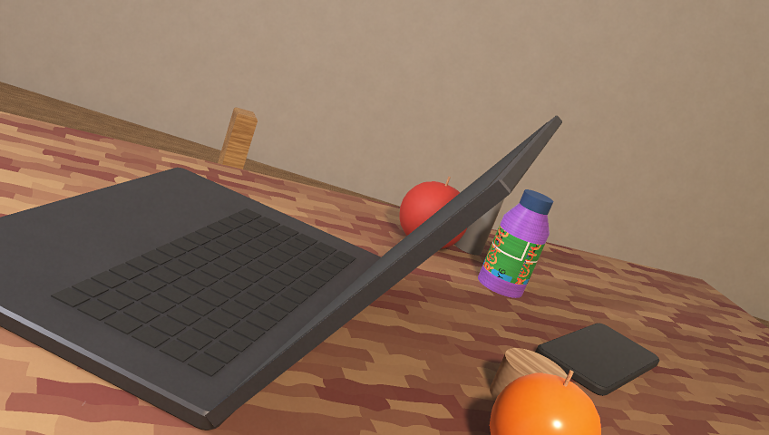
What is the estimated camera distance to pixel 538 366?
577 mm

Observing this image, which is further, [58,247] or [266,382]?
[58,247]

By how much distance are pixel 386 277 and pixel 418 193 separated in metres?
0.44

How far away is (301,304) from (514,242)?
264mm

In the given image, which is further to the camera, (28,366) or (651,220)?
(651,220)

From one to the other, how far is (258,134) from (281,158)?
0.16m

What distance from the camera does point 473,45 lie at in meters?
3.77

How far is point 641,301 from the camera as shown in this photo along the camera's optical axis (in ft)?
3.02

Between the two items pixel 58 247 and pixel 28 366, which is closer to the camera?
pixel 28 366

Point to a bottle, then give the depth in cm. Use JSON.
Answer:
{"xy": [517, 246], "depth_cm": 76.4}

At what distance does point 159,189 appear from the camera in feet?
2.27

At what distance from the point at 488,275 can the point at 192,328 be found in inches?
14.31

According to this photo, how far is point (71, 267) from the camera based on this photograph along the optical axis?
51.4 centimetres

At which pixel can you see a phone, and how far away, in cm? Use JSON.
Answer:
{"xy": [599, 358], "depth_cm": 69.3}

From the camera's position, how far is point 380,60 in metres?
3.76

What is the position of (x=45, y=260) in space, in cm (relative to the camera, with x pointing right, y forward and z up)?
(-21.8, 51.1, -2.8)

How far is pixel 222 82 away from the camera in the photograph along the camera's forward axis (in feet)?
12.28

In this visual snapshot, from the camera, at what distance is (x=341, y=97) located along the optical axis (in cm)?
380.9

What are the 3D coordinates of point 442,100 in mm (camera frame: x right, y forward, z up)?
(283, 3852, 568)
